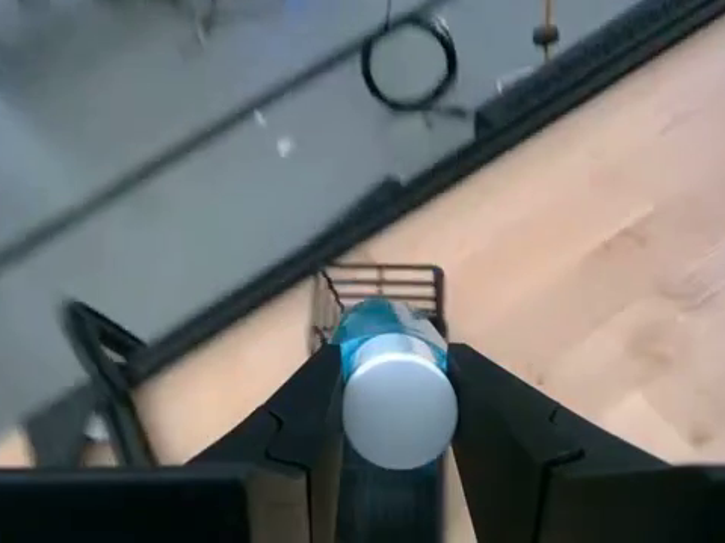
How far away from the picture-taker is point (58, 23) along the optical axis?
6.927ft

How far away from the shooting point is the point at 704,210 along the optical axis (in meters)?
0.378

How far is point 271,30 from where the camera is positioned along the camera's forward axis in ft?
6.060

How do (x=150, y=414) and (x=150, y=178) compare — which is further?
(x=150, y=178)

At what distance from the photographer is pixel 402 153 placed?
1507 mm

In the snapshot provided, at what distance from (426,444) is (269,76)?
184.1 cm

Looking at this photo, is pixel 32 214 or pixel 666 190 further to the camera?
pixel 32 214

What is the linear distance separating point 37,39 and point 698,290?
2.620m

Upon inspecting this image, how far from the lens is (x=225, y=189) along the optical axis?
5.100 feet

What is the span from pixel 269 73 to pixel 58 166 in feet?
2.750

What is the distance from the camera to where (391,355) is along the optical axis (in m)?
0.089

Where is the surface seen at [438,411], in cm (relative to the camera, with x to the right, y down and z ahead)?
(1.4, 2.5, 8.9)

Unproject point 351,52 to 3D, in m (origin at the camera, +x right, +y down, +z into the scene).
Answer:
(-0.041, -0.777, 1.732)

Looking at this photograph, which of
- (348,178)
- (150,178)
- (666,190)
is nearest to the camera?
(666,190)

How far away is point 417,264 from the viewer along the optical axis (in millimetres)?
385

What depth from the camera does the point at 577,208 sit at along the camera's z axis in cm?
39.3

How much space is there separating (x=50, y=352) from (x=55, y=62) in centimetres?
132.1

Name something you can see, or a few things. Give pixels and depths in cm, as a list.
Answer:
- white cap (396,397): 8.9 cm
